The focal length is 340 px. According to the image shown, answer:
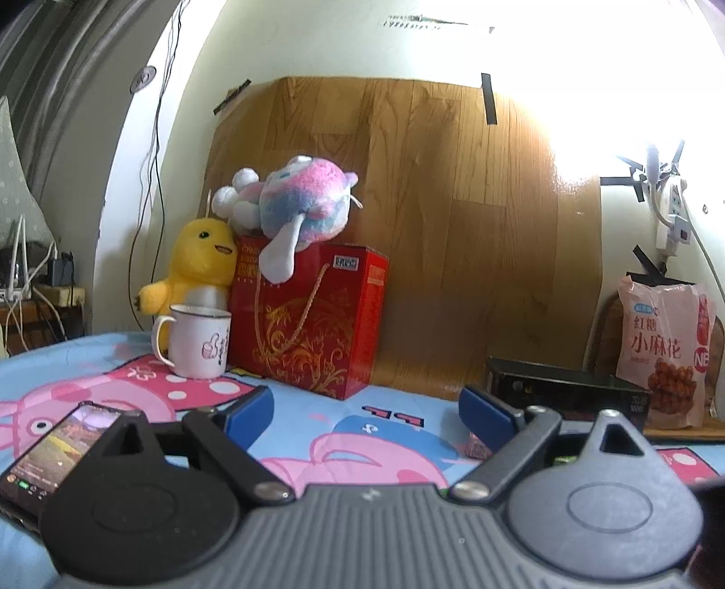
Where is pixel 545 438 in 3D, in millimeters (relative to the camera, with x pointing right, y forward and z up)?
(46, 77, -34)

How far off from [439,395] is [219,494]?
490mm

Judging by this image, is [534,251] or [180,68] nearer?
[534,251]

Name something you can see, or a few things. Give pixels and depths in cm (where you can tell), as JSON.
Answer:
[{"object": "pink-blue plush", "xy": [298, 200], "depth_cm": 42.2}, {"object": "red gift box", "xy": [312, 317], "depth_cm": 44.2}, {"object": "large pink snack bag", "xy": [666, 349]}, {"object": "yellow plush", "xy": [200, 267], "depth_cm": 44.3}, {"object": "phone", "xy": [55, 449]}, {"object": "white mug", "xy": [200, 340], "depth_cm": 38.5}]

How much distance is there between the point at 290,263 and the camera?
411 millimetres

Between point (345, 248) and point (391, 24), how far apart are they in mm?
538

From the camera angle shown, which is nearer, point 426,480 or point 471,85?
point 426,480

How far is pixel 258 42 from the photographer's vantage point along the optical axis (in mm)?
571

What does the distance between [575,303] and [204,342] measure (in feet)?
1.810

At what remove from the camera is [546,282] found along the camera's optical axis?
1.592 feet

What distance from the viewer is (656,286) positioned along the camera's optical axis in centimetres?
44.9

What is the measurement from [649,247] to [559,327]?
0.254 meters

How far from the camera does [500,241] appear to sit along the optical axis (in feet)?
1.635

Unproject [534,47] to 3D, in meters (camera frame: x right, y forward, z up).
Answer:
(0.338, 0.473, 0.546)

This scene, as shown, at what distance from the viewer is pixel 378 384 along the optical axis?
53.8 centimetres

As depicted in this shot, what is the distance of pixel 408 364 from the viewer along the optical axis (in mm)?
547

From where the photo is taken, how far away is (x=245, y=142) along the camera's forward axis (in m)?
0.578

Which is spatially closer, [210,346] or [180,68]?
[210,346]
